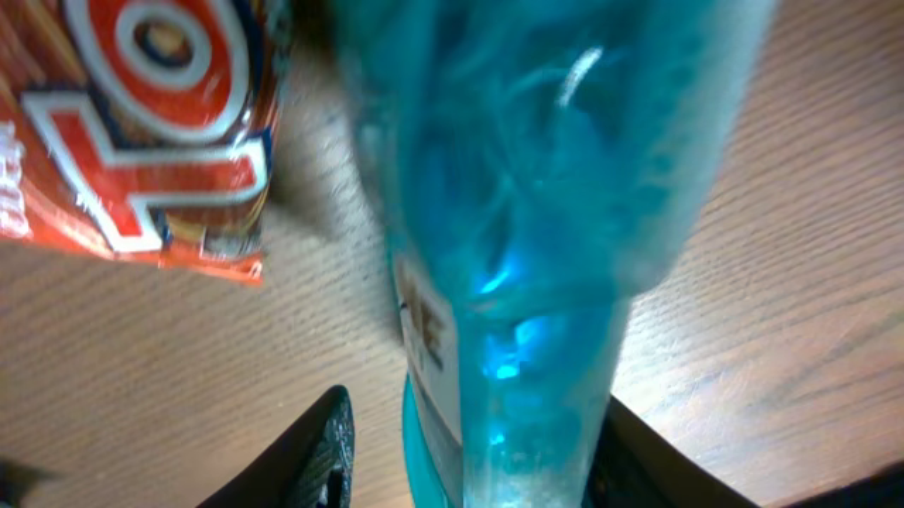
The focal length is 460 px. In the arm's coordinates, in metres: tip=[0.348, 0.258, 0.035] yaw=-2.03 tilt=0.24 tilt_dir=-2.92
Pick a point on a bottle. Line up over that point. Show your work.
Bottle: at (610, 64)
Where the gripper would land: (424, 286)
Offset right in the image ≈ 0.041 m
Offset up in the image ≈ 0.060 m
Image right, in the arm's axes = (cos(yaw), sin(yaw)) = (cos(-2.03), sin(-2.03)) = (-0.443, -0.896)
Image up, in the arm's axes = (-sin(yaw), cos(yaw)) = (0.896, -0.443)
Move = offset right × image right + offset up × image up = 0.041 × (-0.443, -0.896) + 0.060 × (0.896, -0.443) = (0.036, -0.063) m
Goal = tip + move = (0.348, 0.258) + (0.036, -0.063) = (0.384, 0.195) m
Length of the move = √(0.036² + (-0.063)²) = 0.073 m
Already lined up (within 0.02 m)? 0.073 ≥ 0.02, so no
